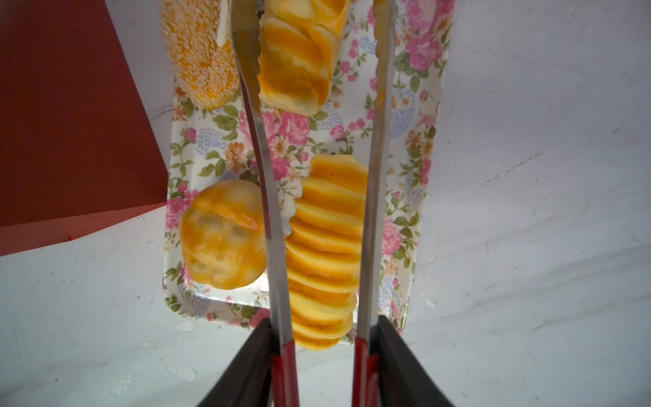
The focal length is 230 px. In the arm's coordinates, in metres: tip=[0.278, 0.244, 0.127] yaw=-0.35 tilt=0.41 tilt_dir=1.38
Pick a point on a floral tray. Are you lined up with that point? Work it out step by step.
Floral tray: at (415, 140)
Where the gripper would land: (329, 268)
Error right in the image ~ 0.072 m
Error up in the image ~ 0.092 m
Image right, in the arm's axes = (cos(yaw), sin(yaw)) = (cos(-0.35), sin(-0.35)) = (0.939, -0.343)
Image up, in the arm's axes = (-sin(yaw), cos(yaw)) = (0.343, 0.939)
Move = error right * image right + error up * image up = 0.072 * (0.939, -0.343) + 0.092 * (0.343, 0.939) = (0.099, 0.062) m
New position = tip + move = (0.278, 0.244) + (0.099, 0.062) = (0.377, 0.306) m
Length of the move = sqrt(0.099**2 + 0.062**2) = 0.117 m
Lined up (within 0.02 m)? 0.117 >= 0.02, so no
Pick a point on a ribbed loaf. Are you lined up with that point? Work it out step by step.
Ribbed loaf: at (327, 246)
Where the gripper would land: (329, 268)
Error right in the image ~ -0.001 m
Error up in the image ~ 0.015 m
Image right, in the arm's axes = (cos(yaw), sin(yaw)) = (cos(-0.35), sin(-0.35)) = (0.939, -0.343)
Image up, in the arm's axes = (-sin(yaw), cos(yaw)) = (0.343, 0.939)
Move = error right * image right + error up * image up = -0.001 * (0.939, -0.343) + 0.015 * (0.343, 0.939) = (0.004, 0.014) m
New position = tip + move = (0.278, 0.244) + (0.004, 0.014) = (0.282, 0.258) m
Length of the move = sqrt(0.004**2 + 0.014**2) = 0.015 m
Lined up (within 0.02 m)? 0.015 < 0.02, so yes
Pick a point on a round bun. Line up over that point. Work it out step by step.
Round bun: at (221, 235)
Where the gripper would land: (329, 268)
Error right in the image ~ -0.076 m
Error up in the image ~ 0.022 m
Image right, in the arm's axes = (cos(yaw), sin(yaw)) = (cos(-0.35), sin(-0.35)) = (0.939, -0.343)
Image up, in the arm's axes = (-sin(yaw), cos(yaw)) = (0.343, 0.939)
Move = error right * image right + error up * image up = -0.076 * (0.939, -0.343) + 0.022 * (0.343, 0.939) = (-0.064, 0.047) m
New position = tip + move = (0.278, 0.244) + (-0.064, 0.047) = (0.214, 0.291) m
Length of the move = sqrt((-0.064)**2 + 0.047**2) = 0.079 m
Lined up to begin with (within 0.02 m)? 0.079 >= 0.02, so no
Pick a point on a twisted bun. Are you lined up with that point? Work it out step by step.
Twisted bun: at (300, 60)
Where the gripper would land: (329, 268)
Error right in the image ~ -0.020 m
Error up in the image ~ 0.133 m
Image right, in the arm's axes = (cos(yaw), sin(yaw)) = (cos(-0.35), sin(-0.35)) = (0.939, -0.343)
Image up, in the arm's axes = (-sin(yaw), cos(yaw)) = (0.343, 0.939)
Move = error right * image right + error up * image up = -0.020 * (0.939, -0.343) + 0.133 * (0.343, 0.939) = (0.027, 0.132) m
New position = tip + move = (0.278, 0.244) + (0.027, 0.132) = (0.305, 0.376) m
Length of the move = sqrt(0.027**2 + 0.132**2) = 0.135 m
Lined up (within 0.02 m)? 0.135 >= 0.02, so no
